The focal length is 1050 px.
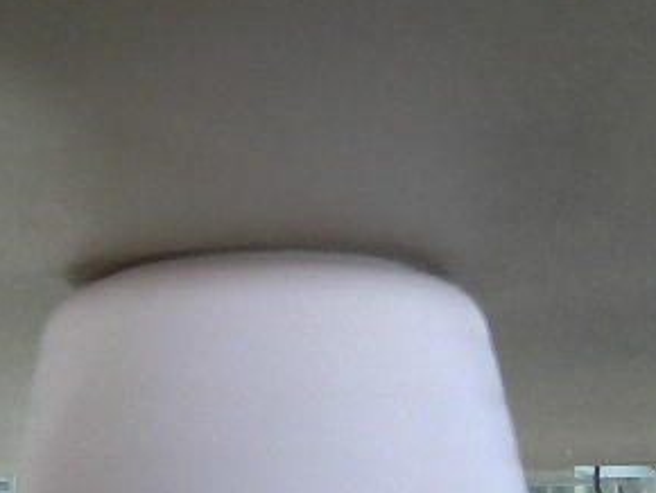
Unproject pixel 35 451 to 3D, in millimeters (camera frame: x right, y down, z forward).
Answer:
(-31, 22, 112)

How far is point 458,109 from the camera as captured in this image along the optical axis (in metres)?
0.077

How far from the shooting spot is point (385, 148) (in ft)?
0.279

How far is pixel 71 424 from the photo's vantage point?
10.7 cm

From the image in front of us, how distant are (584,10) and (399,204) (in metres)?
0.040

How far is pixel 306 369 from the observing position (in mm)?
104

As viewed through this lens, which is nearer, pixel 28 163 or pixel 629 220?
pixel 28 163

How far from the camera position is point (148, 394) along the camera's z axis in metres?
0.103

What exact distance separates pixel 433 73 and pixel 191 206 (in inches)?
1.36

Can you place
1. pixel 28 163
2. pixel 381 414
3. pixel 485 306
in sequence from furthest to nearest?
pixel 485 306, pixel 381 414, pixel 28 163

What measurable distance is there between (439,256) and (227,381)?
3.2 cm

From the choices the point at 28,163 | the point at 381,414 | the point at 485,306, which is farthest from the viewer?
the point at 485,306

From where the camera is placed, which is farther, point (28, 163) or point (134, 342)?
point (134, 342)

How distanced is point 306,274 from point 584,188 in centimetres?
2.9

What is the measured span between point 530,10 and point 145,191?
42 millimetres

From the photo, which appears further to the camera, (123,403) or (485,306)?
(485,306)

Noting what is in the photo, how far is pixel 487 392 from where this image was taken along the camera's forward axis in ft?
0.392

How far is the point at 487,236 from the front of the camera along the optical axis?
0.373ft

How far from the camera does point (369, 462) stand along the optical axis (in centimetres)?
10.3

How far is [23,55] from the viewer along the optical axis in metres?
0.064

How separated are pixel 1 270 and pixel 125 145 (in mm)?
46

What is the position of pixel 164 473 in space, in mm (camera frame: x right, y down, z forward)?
(-15, 21, 99)

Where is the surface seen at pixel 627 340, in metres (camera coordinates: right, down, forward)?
(0.050, 0.015, 0.187)
